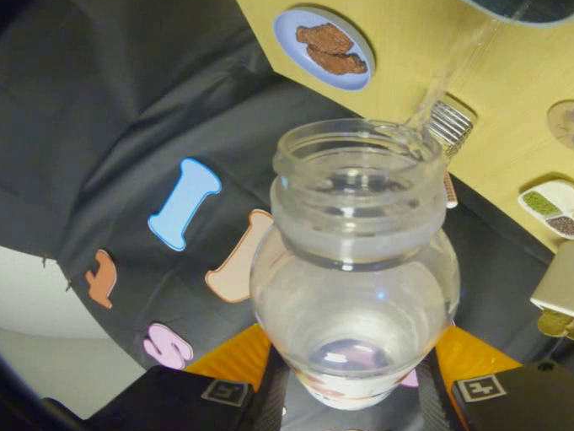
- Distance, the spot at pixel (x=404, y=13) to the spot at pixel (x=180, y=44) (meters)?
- That's roughly 0.849 m.
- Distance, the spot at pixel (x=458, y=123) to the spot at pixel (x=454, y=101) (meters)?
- That's roughly 0.038 m.
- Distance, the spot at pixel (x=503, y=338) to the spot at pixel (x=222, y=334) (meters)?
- That's roughly 0.824 m.
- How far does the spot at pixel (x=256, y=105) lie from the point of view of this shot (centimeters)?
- Close to 73.4 cm.
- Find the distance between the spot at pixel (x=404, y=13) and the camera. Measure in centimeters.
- The spot at pixel (x=404, y=13) sits about 22.0 cm away.
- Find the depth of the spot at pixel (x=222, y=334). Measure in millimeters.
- The depth is 755 mm.
